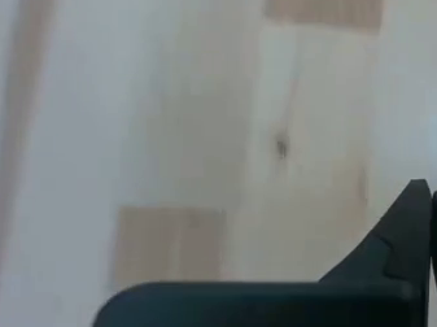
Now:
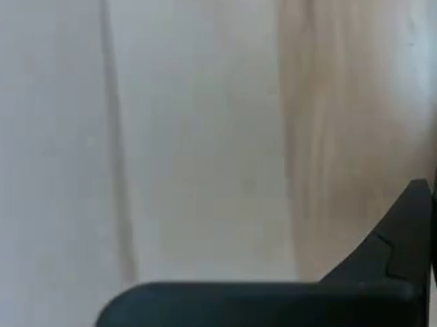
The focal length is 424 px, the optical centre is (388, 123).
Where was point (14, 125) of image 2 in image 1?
[419, 141]
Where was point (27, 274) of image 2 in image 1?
hidden
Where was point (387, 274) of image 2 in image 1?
on the gripper
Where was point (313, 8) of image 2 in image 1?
out of view
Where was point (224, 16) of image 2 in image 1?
out of view
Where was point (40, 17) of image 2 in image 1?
out of view
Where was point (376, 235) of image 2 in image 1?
on the gripper
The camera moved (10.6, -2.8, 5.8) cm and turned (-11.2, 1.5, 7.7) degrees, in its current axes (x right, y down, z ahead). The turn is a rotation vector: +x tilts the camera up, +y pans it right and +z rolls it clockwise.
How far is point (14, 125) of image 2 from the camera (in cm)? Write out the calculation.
Match in image 1: (419, 141)
Lens distortion: too large to triangulate
Depth by eye ~ 11.2 cm
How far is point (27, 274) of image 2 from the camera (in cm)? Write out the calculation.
Match in image 1: hidden, so can't triangulate
Depth by eye ~ 11.5 cm
